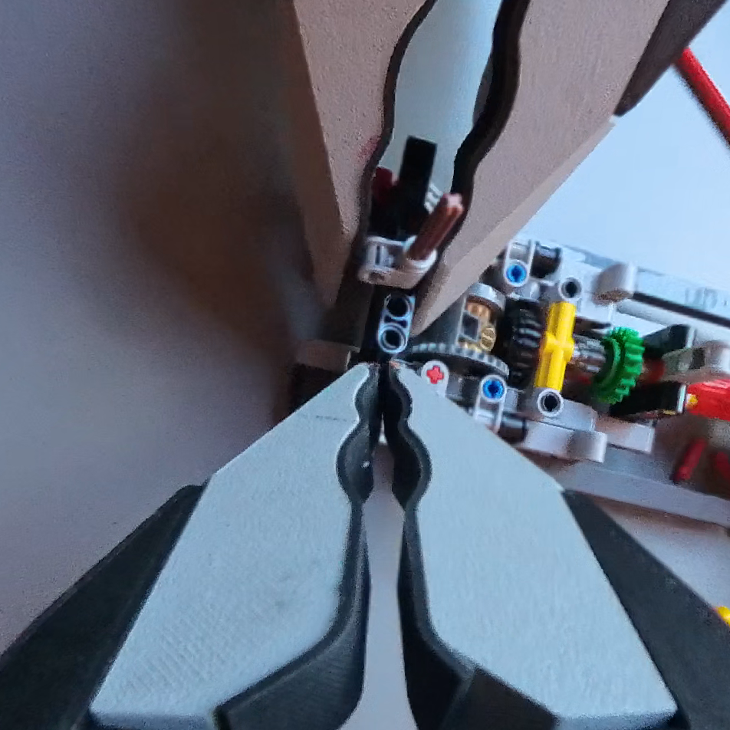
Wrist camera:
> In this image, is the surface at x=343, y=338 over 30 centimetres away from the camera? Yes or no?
No
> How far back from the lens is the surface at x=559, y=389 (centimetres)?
About 16.2 centimetres
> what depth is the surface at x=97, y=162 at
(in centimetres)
About 17.4 centimetres
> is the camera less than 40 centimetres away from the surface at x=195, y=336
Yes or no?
Yes
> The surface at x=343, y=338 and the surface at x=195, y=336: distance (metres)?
About 0.041 metres
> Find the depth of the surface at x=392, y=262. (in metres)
About 0.142 metres
